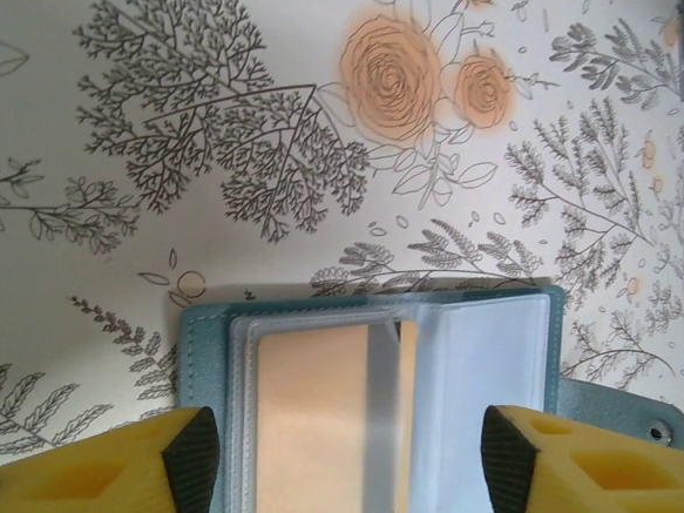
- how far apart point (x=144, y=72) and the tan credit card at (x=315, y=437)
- 0.109m.
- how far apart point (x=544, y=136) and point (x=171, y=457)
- 0.182m.
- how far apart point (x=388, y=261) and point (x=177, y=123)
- 0.078m.
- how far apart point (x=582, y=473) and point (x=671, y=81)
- 0.253m.
